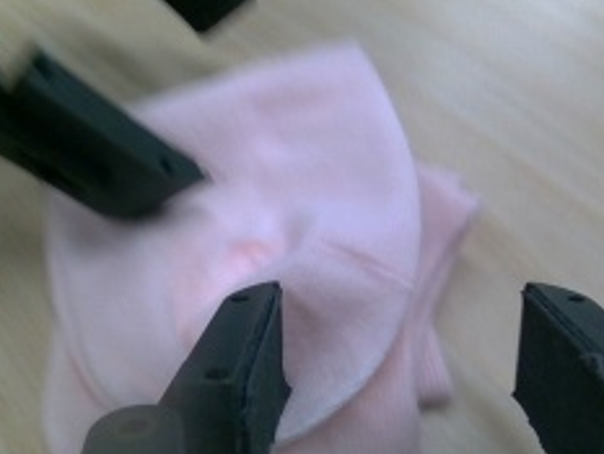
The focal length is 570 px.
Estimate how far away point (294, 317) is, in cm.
10.0
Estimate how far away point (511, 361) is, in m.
0.125
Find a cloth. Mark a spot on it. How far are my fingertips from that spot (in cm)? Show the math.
Where the fingertips would meet: at (396, 325), depth ≈ 11.2 cm
Cloth: at (322, 164), depth ≈ 11.9 cm
Forward = object depth - fingertip depth = 11.9 - 11.2 = 0.7 cm
Right of the fingertips ≈ -1.5 cm
Down from the fingertips ≈ -3.4 cm
Distance = √(forward² + right² + down²) = √(0.7² + (-1.5)² + (-3.4)²) = 3.8 cm
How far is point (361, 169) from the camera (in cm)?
11.5
